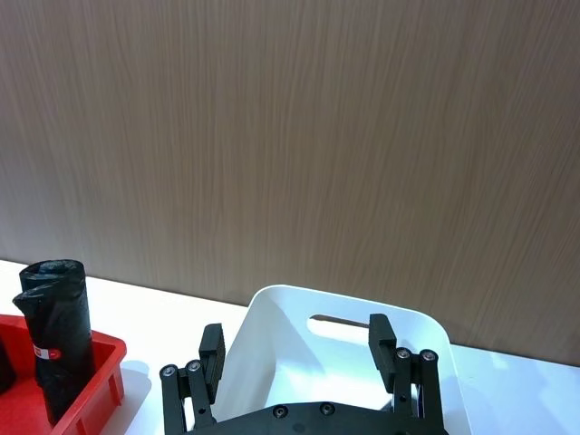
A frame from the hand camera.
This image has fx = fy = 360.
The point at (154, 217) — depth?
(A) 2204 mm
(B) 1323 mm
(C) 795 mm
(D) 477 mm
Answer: D
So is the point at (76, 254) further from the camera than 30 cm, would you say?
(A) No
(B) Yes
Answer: B
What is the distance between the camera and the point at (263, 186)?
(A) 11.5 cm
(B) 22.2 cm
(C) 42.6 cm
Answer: C
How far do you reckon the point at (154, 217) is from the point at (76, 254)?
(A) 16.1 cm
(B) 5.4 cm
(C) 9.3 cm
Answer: A
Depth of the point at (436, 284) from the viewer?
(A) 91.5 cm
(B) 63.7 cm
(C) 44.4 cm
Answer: C
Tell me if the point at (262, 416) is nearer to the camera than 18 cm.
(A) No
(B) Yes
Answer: B
